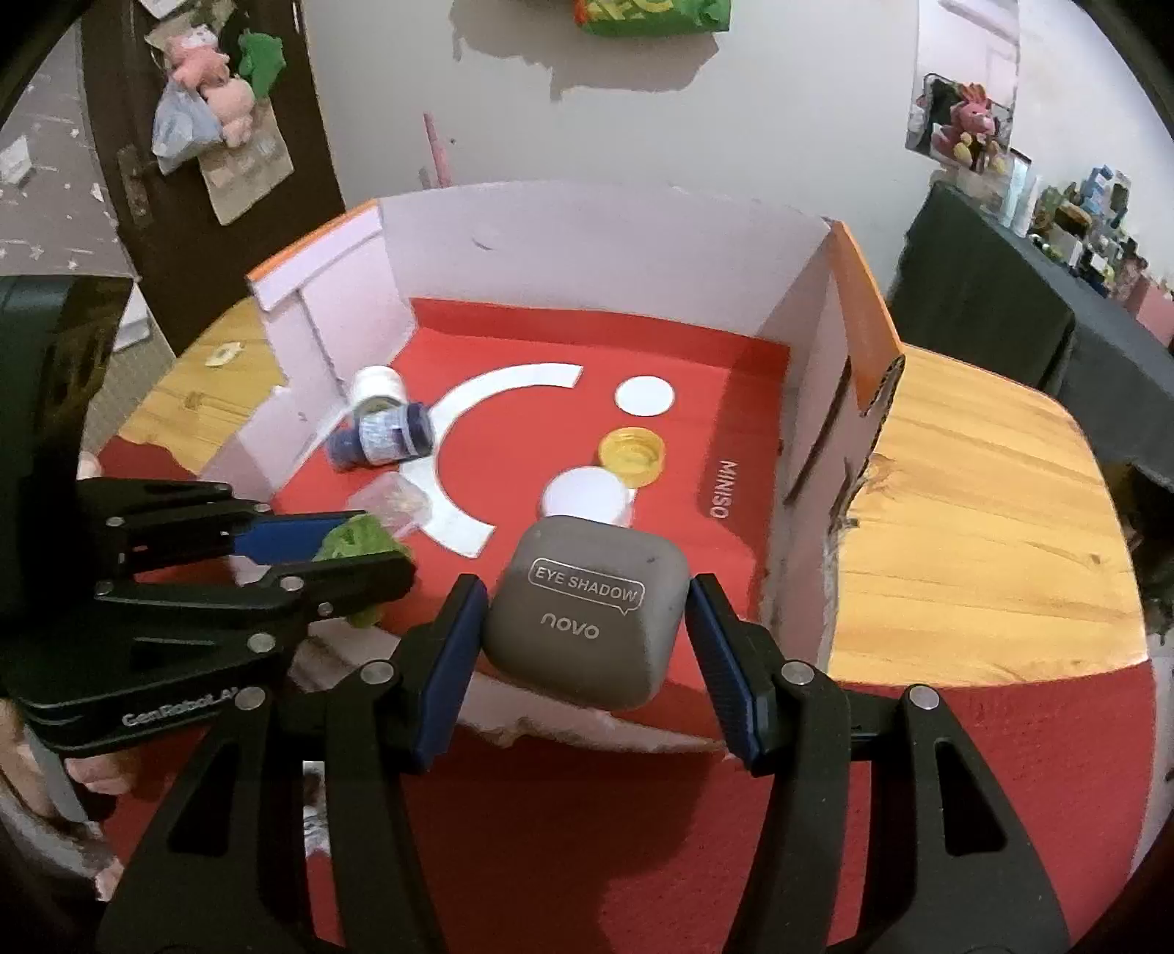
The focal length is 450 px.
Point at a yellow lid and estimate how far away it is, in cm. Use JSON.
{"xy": [629, 452], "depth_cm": 22.1}
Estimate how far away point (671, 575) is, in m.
0.108
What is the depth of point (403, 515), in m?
0.197
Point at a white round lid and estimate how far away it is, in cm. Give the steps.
Location: (585, 492)
Endpoints: (545, 488), (629, 498)
Apparent span = √((629 - 545)² + (498 - 488)²) = 85 px
True span ≈ 3.8 cm
Depth = focal length × true span / apparent span = 450 × 3.8 / 85 = 20.1 cm
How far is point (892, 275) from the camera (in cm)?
90.4
